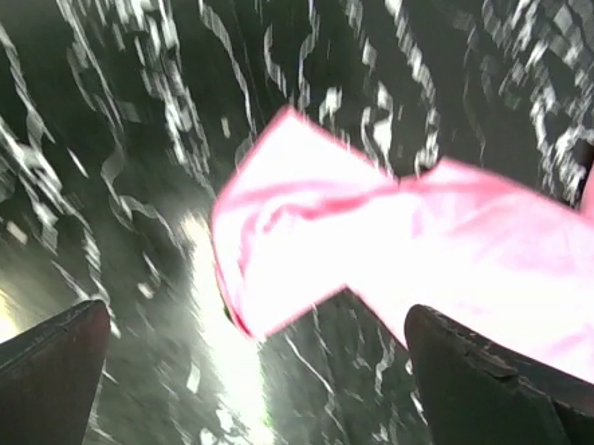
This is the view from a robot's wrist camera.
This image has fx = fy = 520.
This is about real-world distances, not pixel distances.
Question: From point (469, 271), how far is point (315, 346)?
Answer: 5.4 in.

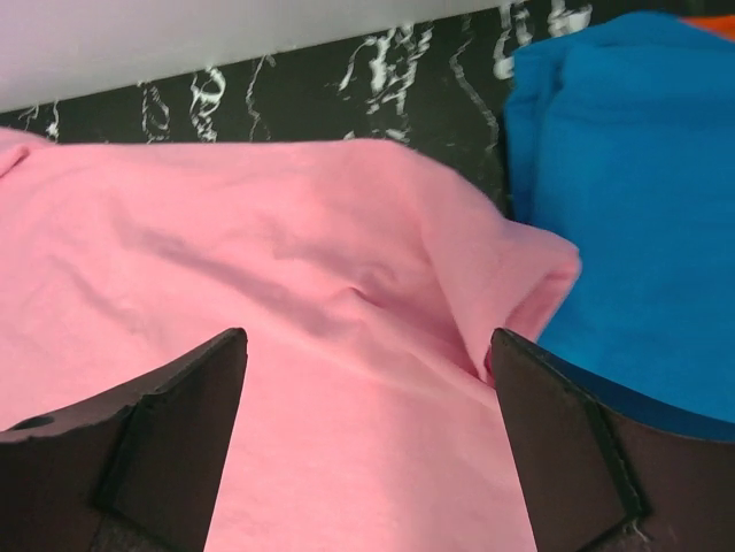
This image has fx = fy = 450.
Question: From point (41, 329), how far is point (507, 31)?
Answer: 15.6 in.

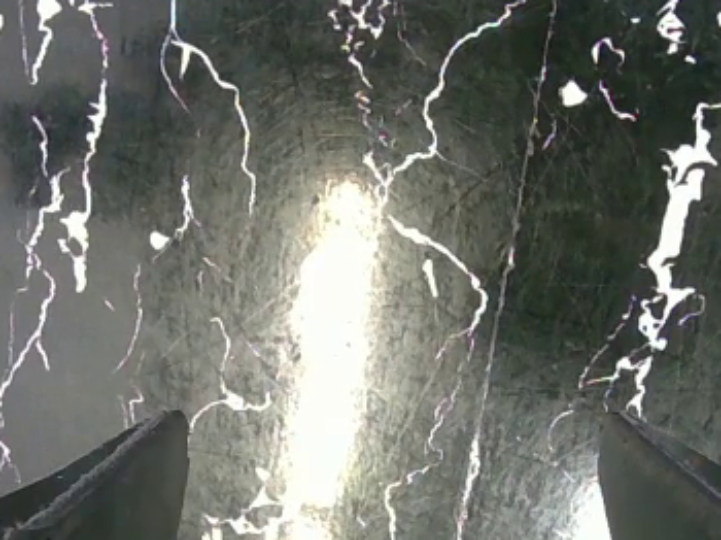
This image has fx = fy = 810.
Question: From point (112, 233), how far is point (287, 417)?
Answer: 3.3 in.

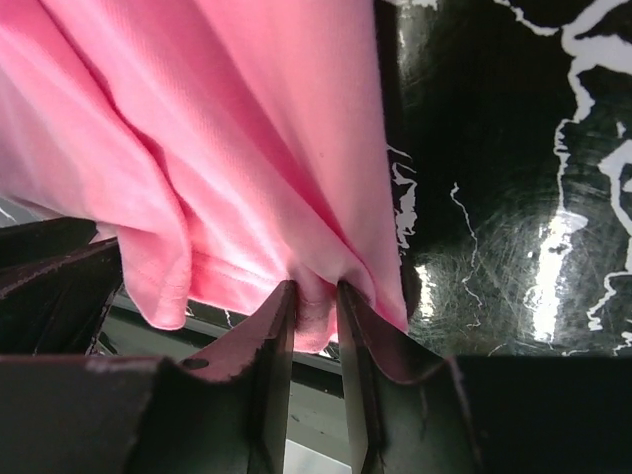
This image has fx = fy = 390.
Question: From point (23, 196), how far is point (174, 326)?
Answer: 3.7 in.

